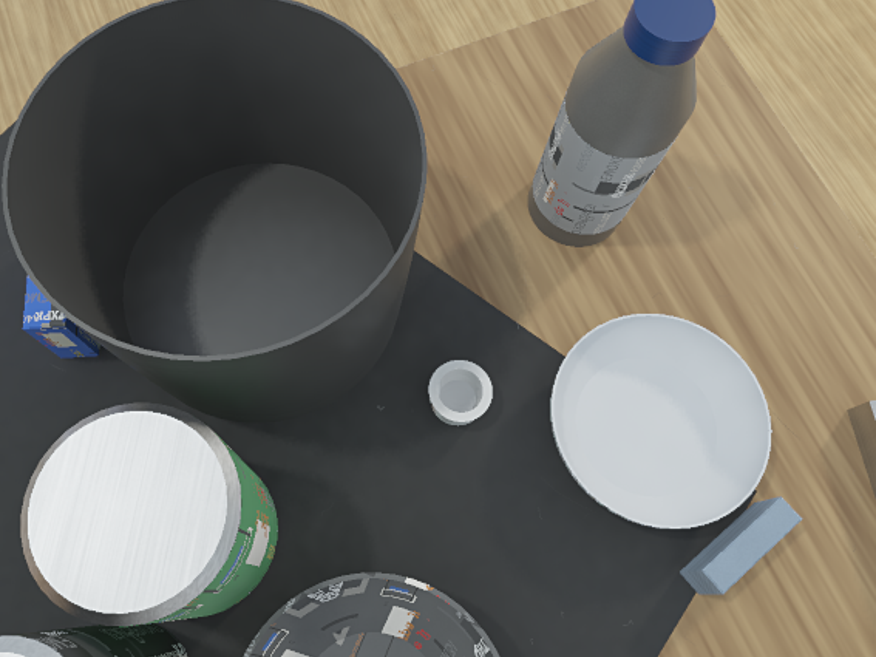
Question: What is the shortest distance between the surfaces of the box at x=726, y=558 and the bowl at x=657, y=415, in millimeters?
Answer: approximately 9 mm

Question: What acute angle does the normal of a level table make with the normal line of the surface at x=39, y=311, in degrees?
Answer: approximately 0 degrees

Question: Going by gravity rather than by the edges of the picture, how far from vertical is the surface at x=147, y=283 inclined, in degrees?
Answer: approximately 90 degrees

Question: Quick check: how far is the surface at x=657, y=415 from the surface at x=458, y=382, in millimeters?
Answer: approximately 98 mm

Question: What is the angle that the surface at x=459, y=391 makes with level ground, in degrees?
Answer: approximately 1 degree

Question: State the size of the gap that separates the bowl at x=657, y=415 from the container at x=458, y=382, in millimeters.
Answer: approximately 27 mm

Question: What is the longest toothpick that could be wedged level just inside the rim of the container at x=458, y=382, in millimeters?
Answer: approximately 22 mm

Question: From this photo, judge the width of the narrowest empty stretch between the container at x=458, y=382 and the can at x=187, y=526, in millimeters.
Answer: approximately 87 mm

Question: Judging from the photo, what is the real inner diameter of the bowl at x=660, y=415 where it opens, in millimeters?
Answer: approximately 99 mm

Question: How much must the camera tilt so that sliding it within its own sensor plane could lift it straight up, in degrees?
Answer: approximately 70 degrees

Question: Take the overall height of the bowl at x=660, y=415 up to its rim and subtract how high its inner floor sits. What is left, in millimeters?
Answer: approximately 20 mm

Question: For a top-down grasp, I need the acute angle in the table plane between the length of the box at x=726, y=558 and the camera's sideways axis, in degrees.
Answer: approximately 40 degrees

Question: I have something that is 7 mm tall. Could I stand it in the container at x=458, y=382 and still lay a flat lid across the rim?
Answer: yes

